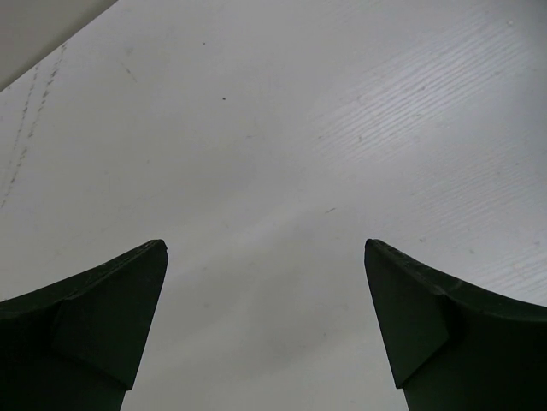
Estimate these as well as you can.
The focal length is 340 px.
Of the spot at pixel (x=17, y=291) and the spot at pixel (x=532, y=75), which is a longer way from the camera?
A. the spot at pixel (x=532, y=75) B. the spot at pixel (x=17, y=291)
B.

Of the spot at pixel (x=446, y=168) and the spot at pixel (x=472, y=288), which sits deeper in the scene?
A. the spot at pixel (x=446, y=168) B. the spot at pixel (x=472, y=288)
A.

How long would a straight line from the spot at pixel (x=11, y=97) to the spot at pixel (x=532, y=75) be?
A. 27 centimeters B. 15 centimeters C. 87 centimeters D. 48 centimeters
D.

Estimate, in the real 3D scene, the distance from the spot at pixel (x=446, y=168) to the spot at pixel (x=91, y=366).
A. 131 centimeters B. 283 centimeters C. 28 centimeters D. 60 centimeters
C.

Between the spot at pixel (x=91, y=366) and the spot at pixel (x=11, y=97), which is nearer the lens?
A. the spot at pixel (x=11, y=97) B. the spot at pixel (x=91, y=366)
B.

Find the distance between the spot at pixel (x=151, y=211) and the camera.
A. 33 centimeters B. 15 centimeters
A.

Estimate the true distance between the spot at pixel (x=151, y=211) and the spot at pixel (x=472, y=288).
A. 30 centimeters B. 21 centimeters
A.

